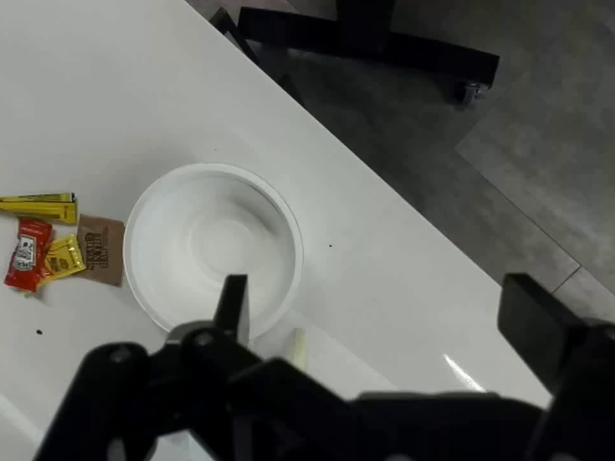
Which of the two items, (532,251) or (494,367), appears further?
(532,251)

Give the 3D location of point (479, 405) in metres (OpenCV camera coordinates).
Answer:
(0.034, 0.035, 0.096)

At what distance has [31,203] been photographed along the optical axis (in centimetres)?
44.7

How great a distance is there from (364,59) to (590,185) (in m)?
0.666

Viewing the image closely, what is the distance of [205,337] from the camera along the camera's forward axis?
114mm

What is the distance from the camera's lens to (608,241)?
125.0 cm

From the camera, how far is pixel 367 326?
442 millimetres

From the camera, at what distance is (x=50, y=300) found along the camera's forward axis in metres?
0.467

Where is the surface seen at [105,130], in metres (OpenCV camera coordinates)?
(-0.195, -0.097, 0.446)

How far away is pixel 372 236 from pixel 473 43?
1.007 meters

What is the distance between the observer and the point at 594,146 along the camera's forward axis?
1.233 m

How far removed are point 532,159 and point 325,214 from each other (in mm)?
1005

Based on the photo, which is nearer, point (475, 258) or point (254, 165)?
point (254, 165)

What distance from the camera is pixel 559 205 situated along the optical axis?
125.3 centimetres

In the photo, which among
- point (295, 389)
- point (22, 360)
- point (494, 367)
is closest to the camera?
point (295, 389)

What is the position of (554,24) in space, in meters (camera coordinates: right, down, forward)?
(0.619, -0.520, 1.215)

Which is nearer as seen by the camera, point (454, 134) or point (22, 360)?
point (22, 360)

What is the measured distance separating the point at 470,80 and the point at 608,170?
0.458 meters

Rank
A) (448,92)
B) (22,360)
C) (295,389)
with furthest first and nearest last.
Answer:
(448,92) → (22,360) → (295,389)

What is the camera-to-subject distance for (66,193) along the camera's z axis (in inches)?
17.76

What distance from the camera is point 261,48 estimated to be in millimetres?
1279

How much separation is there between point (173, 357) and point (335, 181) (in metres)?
0.333

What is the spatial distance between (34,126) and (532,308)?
47.3 cm
